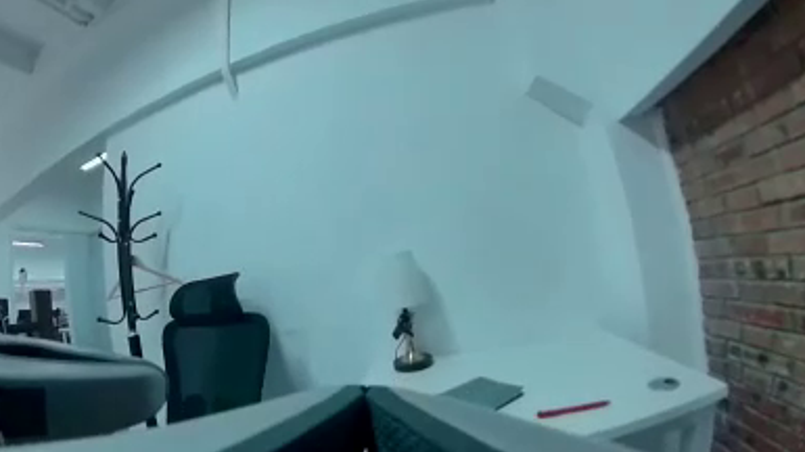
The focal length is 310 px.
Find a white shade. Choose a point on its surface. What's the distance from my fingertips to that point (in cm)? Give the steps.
Where the fingertips would meet: pixel (348, 372), depth ≈ 10.7 cm
White shade: pixel (404, 287), depth ≈ 99.3 cm
Ahead = object depth − fingertip depth = 99.3 − 10.7 = 88.6 cm
Right of the fingertips ≈ 12.5 cm
Down from the fingertips ≈ 15.0 cm
Distance = √(ahead² + right² + down²) = √(88.6² + 12.5² + 15.0²) = 90.7 cm
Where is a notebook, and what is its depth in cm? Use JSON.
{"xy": [494, 394], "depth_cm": 64.0}
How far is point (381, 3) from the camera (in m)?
1.279
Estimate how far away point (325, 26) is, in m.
1.334
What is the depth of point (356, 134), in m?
1.280
